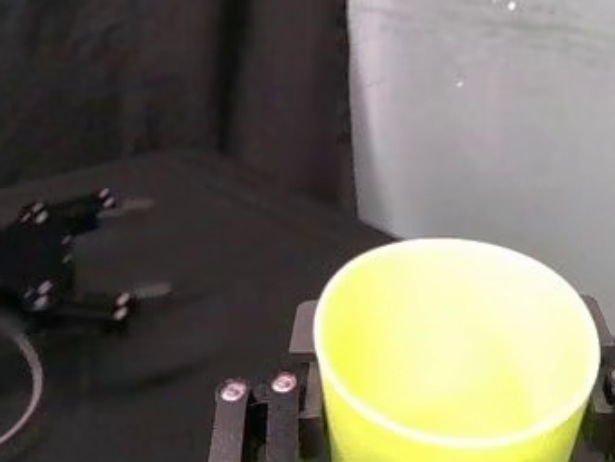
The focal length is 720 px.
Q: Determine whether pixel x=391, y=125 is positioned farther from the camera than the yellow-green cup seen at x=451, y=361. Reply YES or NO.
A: YES
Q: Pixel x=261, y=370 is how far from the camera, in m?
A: approximately 0.509 meters
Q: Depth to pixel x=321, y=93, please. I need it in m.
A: approximately 0.962 meters
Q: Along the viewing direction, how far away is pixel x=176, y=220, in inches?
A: approximately 29.4 inches
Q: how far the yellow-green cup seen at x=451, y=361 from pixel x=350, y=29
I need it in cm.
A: approximately 87.3 centimeters
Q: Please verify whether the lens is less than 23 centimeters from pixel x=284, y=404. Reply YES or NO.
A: YES
